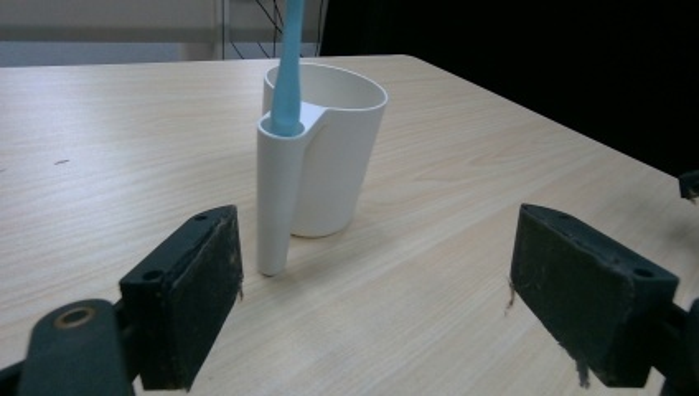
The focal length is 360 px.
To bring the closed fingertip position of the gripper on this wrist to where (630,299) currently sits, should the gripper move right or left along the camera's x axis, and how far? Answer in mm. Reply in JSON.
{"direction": "right", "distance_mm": 38}

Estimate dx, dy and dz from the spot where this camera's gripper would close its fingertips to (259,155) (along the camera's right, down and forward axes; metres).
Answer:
(-0.051, -0.025, 0.050)

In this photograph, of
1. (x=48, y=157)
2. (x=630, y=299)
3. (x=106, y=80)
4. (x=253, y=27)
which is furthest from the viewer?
(x=253, y=27)

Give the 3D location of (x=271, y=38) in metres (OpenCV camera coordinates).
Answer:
(-0.374, -0.775, 1.739)

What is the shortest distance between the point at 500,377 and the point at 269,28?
71.67 inches

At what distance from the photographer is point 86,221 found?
0.721 ft

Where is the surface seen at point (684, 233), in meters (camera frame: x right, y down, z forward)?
(0.344, 0.037, 0.362)

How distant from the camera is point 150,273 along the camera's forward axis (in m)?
0.064

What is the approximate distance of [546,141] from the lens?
49.2 centimetres

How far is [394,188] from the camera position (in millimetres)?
321

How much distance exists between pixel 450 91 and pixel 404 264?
0.444 metres

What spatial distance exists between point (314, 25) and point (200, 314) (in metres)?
1.960

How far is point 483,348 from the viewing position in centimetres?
20.0

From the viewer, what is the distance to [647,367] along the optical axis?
0.065 m

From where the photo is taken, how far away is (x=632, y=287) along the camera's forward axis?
0.061 meters

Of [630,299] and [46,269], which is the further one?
[46,269]

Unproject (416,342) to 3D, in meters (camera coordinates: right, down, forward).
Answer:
(0.037, 0.079, 0.195)

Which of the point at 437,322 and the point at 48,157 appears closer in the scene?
the point at 437,322

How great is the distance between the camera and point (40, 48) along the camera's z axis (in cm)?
131.9

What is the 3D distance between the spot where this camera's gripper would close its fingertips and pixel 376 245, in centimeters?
14.5

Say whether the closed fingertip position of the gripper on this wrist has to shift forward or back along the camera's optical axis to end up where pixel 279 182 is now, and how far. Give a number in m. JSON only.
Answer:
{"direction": "forward", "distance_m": 0.054}

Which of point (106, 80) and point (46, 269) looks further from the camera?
point (106, 80)

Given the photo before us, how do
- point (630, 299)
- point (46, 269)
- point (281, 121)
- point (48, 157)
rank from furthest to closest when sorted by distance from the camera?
point (48, 157) > point (46, 269) > point (281, 121) > point (630, 299)

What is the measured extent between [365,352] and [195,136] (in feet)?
0.814

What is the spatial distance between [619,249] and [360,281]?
0.166 m

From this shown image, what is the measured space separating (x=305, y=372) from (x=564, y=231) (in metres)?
0.137

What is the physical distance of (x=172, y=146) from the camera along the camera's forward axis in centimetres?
30.7
